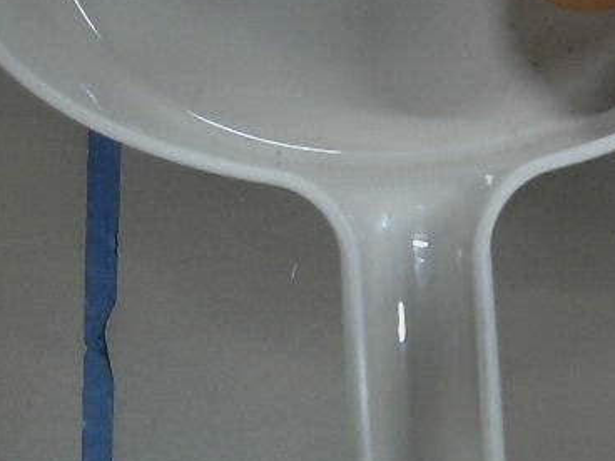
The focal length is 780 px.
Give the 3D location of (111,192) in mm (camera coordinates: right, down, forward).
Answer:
(-61, -11, 250)

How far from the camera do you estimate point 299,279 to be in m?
0.24

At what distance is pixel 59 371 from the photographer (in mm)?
256

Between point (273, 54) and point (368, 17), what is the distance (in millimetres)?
27

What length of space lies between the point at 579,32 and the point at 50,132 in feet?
0.52

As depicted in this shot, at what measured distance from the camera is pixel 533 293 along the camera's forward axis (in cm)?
23.4

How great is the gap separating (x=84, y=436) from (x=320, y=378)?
0.265ft

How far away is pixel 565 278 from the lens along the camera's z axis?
233 millimetres

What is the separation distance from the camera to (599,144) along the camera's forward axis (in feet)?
0.50

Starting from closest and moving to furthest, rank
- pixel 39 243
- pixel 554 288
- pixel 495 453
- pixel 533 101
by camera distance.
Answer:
1. pixel 495 453
2. pixel 533 101
3. pixel 554 288
4. pixel 39 243

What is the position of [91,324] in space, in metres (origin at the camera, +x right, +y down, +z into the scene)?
(-0.069, 0.030, 0.254)

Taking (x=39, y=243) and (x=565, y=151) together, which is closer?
(x=565, y=151)

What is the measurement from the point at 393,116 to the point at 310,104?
2.3 cm

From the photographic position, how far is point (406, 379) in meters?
0.15

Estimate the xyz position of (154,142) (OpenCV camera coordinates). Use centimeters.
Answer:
(-3.2, -1.8, 16.8)

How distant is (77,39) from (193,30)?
1.16 inches

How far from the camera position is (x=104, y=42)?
0.707 feet

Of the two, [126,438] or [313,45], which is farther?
[126,438]

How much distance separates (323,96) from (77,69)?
0.204 feet

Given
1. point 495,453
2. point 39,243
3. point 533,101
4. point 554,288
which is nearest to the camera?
point 495,453

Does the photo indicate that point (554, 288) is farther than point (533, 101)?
Yes

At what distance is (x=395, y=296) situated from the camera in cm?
15.3

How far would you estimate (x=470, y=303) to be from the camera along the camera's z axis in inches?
5.85
